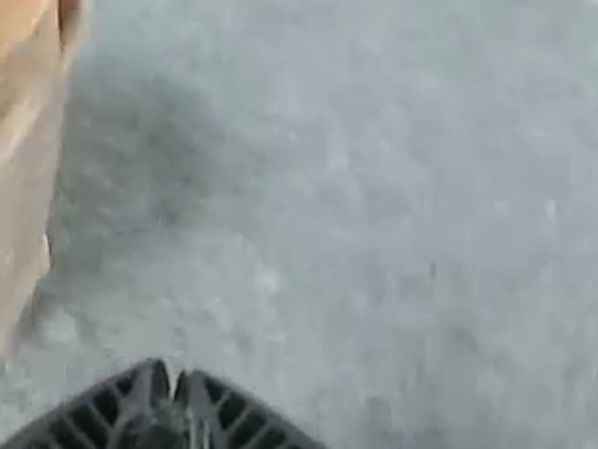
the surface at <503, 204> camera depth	42.7cm.
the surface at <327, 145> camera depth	41.7cm.
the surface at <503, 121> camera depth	45.1cm.
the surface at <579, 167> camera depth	45.0cm.
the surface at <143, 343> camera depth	34.9cm.
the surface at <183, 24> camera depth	43.0cm.
